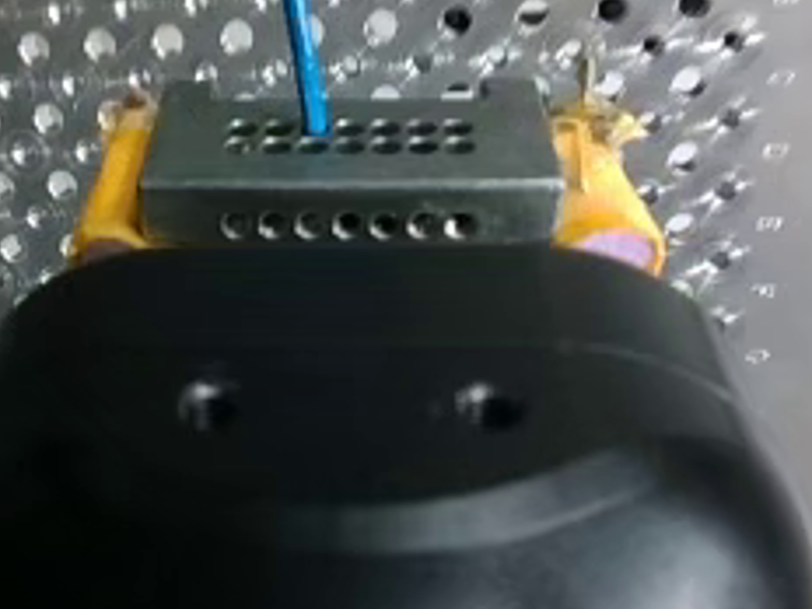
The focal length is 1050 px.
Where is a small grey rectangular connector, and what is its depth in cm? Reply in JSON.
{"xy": [432, 173], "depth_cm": 12.0}
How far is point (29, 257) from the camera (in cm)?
33.3
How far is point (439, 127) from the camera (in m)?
0.127
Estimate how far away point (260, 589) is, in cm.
6.7
